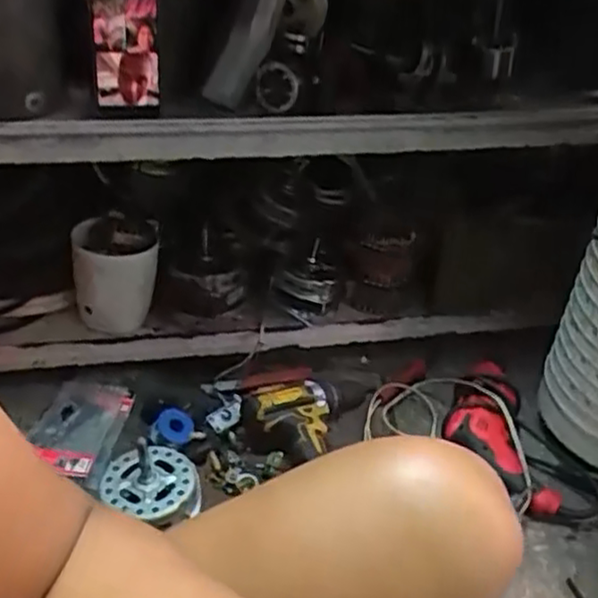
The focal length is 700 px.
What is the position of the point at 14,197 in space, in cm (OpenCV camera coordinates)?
(-43.3, -15.5, 106.6)

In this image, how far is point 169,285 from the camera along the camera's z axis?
1.108 meters

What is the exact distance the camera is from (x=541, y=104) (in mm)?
1037

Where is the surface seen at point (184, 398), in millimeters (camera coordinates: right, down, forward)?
(-175, 151, 1075)

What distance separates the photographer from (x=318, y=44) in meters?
1.010

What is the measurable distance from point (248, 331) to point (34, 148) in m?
0.428

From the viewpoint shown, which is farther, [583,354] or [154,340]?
[154,340]

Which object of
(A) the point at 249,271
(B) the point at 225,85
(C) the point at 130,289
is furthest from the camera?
(A) the point at 249,271

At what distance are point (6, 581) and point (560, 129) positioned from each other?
0.936 meters

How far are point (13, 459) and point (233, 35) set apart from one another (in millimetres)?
700

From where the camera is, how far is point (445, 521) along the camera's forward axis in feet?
1.162

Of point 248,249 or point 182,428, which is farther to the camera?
point 248,249

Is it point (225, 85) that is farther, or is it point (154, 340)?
point (154, 340)

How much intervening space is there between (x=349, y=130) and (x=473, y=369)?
1.386 ft

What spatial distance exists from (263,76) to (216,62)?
64mm

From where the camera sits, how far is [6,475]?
27.9cm

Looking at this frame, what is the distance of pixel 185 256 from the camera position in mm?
1173

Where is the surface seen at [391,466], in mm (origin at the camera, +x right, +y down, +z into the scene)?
(49, 89, 376)

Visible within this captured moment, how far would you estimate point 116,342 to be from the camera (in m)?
1.091

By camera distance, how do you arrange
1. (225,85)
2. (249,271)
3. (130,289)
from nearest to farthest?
(225,85) → (130,289) → (249,271)

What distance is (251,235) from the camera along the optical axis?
3.728 feet

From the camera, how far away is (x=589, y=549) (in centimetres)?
91.7

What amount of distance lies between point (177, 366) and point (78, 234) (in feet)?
0.870
